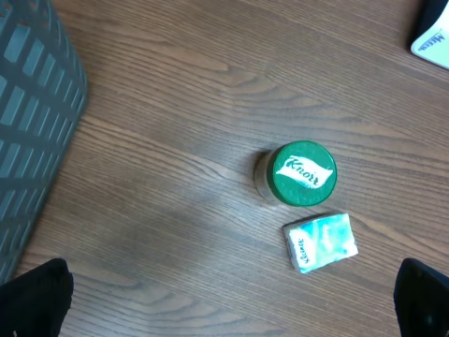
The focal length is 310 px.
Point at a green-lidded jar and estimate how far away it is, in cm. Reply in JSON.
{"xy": [296, 174], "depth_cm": 29.4}
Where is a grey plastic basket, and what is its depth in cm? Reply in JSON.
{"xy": [3, 80], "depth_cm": 17.9}
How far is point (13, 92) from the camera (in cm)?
19.3
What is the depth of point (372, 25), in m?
0.408
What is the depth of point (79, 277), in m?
0.350
